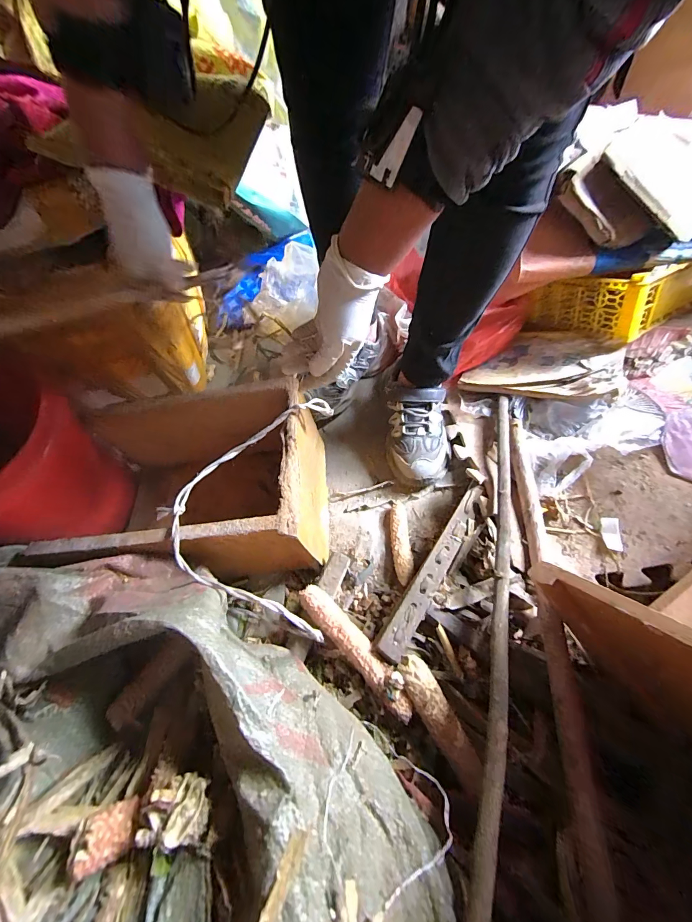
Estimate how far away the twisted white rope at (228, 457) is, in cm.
42.6
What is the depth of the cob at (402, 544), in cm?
56.2
